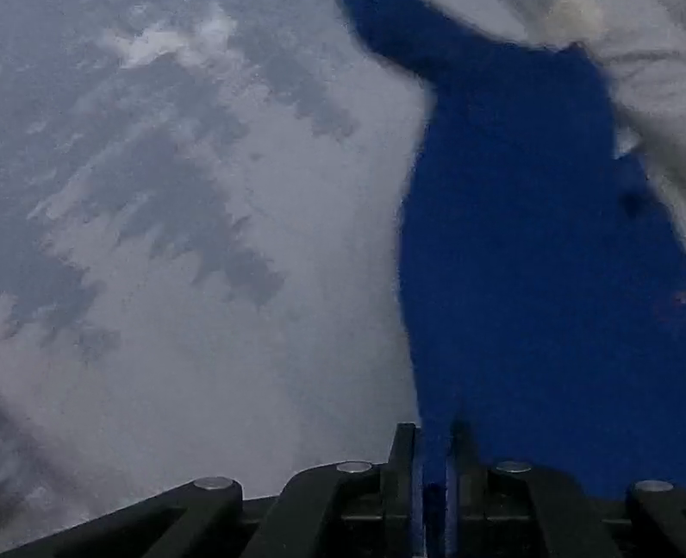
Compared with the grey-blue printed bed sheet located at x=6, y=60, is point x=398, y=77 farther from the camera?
Yes.
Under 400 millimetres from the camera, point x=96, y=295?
Yes.
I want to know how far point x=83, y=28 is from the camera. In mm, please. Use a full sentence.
The distance from the camera to point x=83, y=28 comes out to 255 millimetres.
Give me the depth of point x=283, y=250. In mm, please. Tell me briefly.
The range from the camera to point x=283, y=250 is 269 millimetres.
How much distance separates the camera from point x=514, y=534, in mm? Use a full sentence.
In this image, the depth of point x=514, y=534 is roughly 88 millimetres.
